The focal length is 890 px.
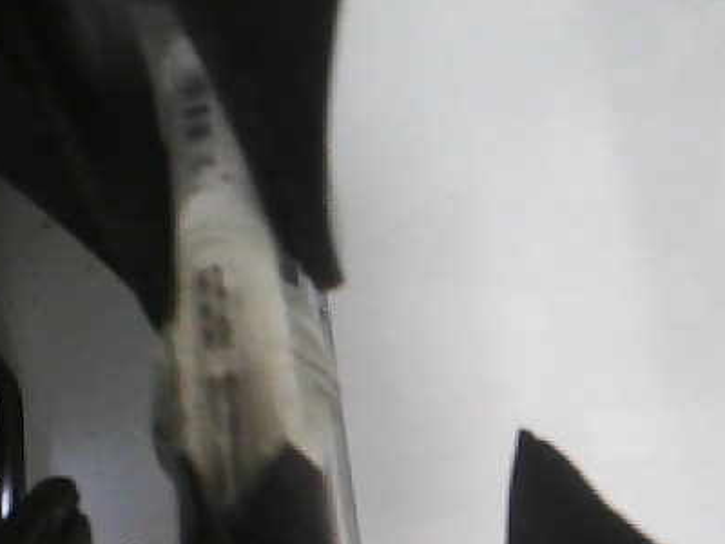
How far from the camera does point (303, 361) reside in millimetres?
128

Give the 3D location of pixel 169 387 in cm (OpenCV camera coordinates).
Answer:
(-2.7, 1.6, 12.1)

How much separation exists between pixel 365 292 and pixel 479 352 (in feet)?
0.24

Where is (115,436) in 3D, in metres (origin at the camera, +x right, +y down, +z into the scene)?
(-0.306, 0.203, 1.080)

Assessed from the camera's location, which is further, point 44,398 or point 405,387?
point 44,398

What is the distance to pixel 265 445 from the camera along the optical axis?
0.371 ft

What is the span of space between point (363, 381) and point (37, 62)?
341mm

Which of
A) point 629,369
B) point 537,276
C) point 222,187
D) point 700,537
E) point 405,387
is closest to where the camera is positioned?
point 222,187

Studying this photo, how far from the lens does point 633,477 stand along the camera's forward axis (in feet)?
1.14

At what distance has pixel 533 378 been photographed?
379mm

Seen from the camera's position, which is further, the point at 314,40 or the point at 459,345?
the point at 459,345

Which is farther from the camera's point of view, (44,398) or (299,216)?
(44,398)

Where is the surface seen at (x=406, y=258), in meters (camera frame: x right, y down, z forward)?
(0.021, -0.006, 0.427)

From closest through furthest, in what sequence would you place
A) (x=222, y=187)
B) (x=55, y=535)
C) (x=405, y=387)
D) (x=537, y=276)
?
(x=55, y=535) → (x=222, y=187) → (x=537, y=276) → (x=405, y=387)

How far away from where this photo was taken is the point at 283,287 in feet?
0.43

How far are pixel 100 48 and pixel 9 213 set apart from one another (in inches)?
42.65

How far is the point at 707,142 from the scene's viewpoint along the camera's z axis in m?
0.34

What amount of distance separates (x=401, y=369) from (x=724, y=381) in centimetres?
14.3

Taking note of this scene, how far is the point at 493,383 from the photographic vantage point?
39.0 centimetres

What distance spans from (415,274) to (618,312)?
0.324 ft

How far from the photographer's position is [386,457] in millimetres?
423

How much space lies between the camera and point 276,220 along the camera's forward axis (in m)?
0.13

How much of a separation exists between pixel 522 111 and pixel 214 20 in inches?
11.90
